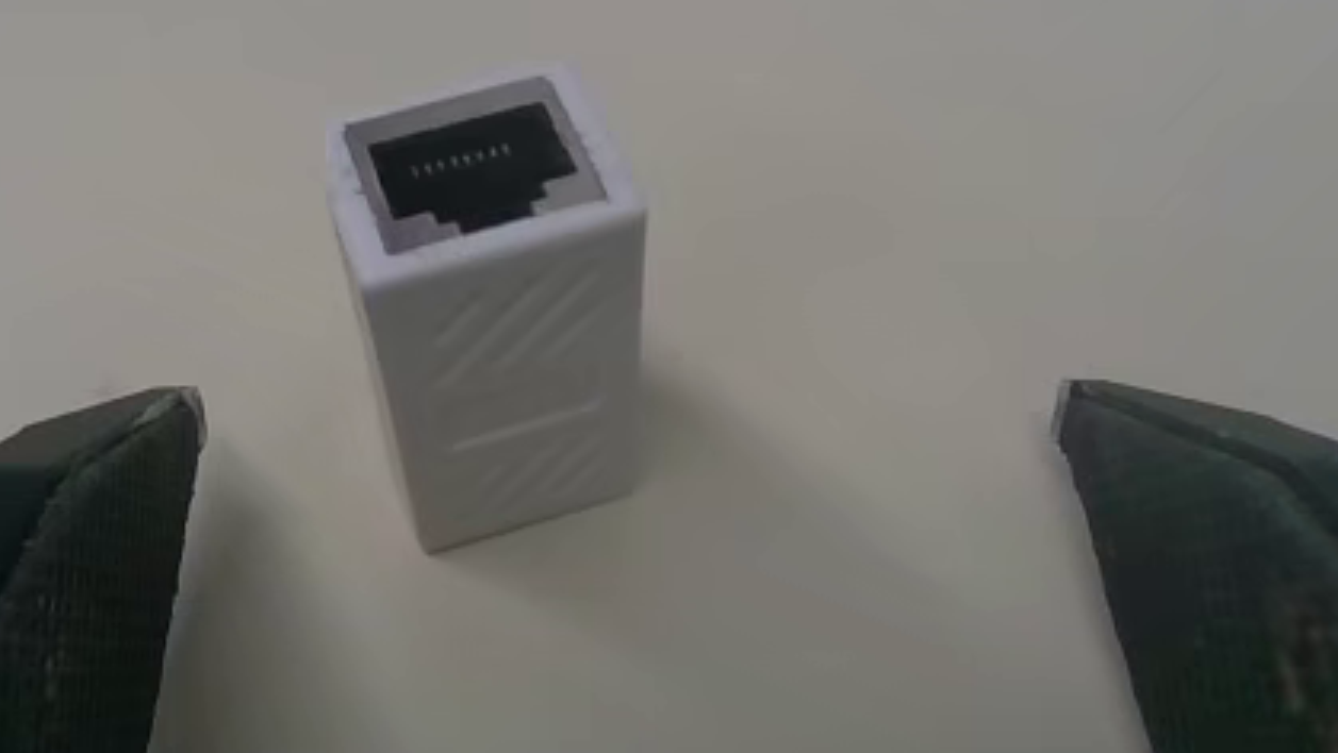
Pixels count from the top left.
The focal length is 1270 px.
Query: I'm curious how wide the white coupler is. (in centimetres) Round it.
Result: 2
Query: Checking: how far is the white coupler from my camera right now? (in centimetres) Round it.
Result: 9
